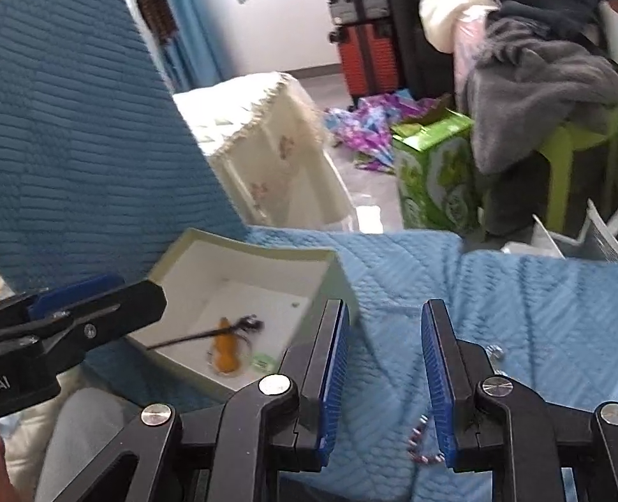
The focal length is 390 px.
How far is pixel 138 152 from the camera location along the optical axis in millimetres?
475

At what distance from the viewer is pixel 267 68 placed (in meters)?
2.38

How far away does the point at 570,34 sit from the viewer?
22.39 inches

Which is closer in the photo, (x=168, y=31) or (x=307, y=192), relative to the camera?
(x=307, y=192)

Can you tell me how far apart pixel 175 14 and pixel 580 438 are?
2622mm

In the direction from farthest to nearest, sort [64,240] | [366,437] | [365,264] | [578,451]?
[365,264], [64,240], [366,437], [578,451]

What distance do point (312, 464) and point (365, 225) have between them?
45.45 inches

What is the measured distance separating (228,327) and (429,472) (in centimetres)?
30.2

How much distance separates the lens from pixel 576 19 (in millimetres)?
562

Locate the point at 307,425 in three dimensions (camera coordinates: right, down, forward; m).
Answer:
(-0.002, 0.037, 0.077)

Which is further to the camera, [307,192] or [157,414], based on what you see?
[307,192]

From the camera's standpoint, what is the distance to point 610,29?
1.947 feet

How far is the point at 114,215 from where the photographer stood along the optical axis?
45.2 centimetres

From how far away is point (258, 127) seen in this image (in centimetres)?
75.2

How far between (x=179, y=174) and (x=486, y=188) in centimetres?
70.0

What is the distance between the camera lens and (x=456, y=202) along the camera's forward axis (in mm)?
935

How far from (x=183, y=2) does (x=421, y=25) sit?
156.7 cm

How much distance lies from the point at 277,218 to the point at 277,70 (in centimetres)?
190.1

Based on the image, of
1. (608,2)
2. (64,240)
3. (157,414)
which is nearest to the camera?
(157,414)

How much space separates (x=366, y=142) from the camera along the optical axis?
1.40m

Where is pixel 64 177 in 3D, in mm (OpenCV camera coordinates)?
(-289, -75, 388)

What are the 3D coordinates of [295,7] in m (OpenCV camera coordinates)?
(-0.132, -1.421, 2.000)

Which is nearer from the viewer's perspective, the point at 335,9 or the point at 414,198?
the point at 414,198
